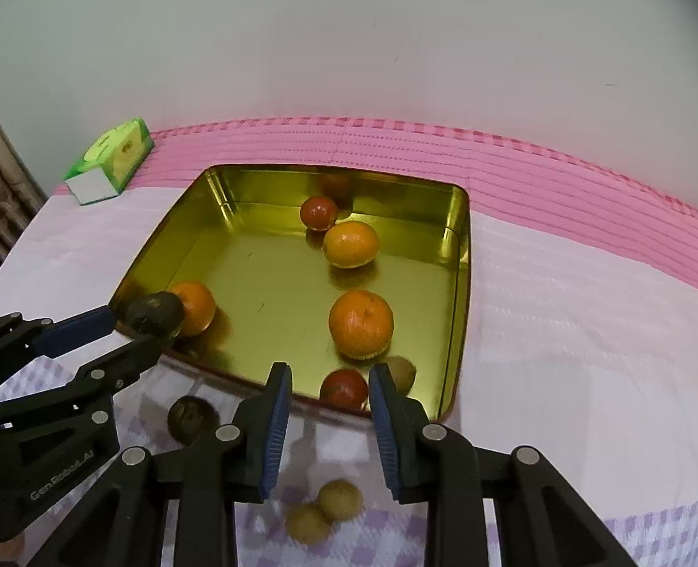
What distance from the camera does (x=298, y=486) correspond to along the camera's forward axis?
0.521 feet

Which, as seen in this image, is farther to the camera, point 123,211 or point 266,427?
point 123,211

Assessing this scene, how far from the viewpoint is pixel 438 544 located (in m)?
0.04

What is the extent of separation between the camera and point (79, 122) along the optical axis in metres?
0.44

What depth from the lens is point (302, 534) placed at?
127 millimetres

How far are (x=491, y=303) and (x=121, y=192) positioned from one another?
46.7 cm

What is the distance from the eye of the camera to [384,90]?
0.34 metres

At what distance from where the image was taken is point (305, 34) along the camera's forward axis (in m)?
0.30

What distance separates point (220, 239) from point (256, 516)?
0.23m

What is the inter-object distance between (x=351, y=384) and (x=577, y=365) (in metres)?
0.17

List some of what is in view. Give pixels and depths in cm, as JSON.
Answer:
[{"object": "red fruit", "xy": [344, 387], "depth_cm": 16.9}, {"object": "gold tray", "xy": [466, 271], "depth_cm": 18.6}, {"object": "checked cloth", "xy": [564, 405], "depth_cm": 17.0}, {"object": "dark round fruit", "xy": [192, 418], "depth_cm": 16.6}, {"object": "small brownish fruit", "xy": [401, 372], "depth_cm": 17.4}]

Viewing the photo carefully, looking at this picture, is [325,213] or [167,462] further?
[325,213]

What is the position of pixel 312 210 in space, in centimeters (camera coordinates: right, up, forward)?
(-2.9, 5.9, 25.2)

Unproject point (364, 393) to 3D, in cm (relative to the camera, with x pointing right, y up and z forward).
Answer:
(0.9, -6.2, 17.1)

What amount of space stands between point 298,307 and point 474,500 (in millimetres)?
190

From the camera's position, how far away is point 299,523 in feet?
0.43

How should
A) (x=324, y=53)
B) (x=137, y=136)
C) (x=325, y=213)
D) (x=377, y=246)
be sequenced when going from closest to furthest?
1. (x=377, y=246)
2. (x=325, y=213)
3. (x=324, y=53)
4. (x=137, y=136)

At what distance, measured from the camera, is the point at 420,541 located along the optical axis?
0.13 metres
